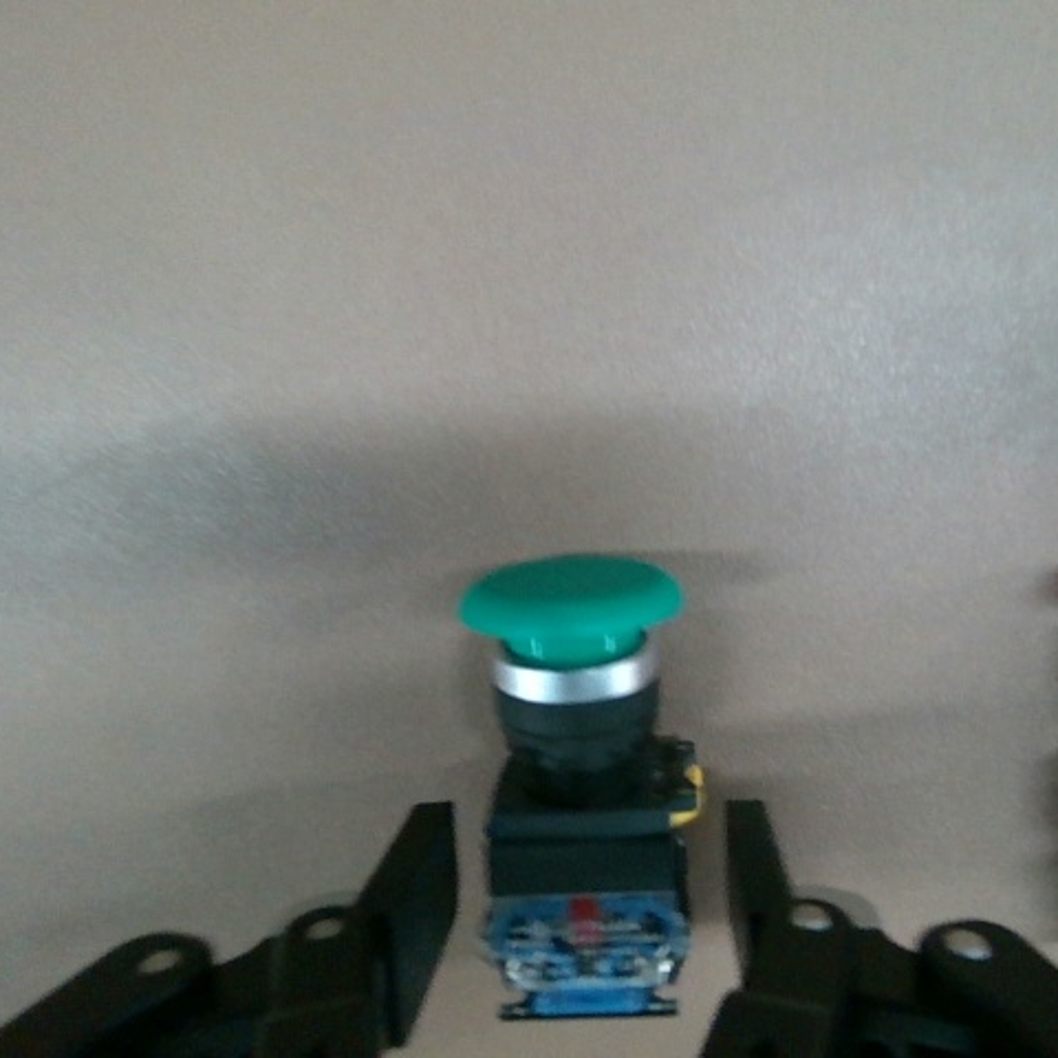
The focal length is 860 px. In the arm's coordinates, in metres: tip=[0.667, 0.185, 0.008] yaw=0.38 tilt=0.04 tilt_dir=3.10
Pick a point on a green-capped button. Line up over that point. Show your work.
Green-capped button: pixel (567, 611)
Spot straight below the gripper: (588, 842)
Offset right in the picture ≈ -0.001 m
Offset up in the picture ≈ 0.050 m
Picture right, in the arm's axes = (cos(yaw), sin(yaw)) = (cos(0.38), sin(0.38)) = (0.929, 0.371)
Picture up, in the arm's axes = (-sin(yaw), cos(yaw)) = (-0.371, 0.929)
Move = offset right · picture right + offset up · picture up = -0.001 · (0.929, 0.371) + 0.050 · (-0.371, 0.929) = (-0.019, 0.046) m
Goal = tip + move = (0.667, 0.185) + (-0.019, 0.046) = (0.648, 0.231) m
Length of the move = √((-0.019)² + 0.046²) = 0.050 m
Lined up before the move (within 0.02 m)? 0.050 ≥ 0.02, so no
